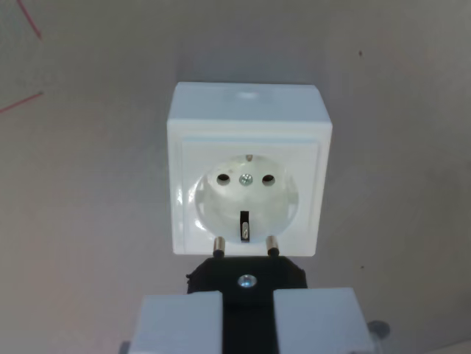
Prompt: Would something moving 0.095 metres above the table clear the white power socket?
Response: yes

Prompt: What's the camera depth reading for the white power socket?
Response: ~0.179 metres

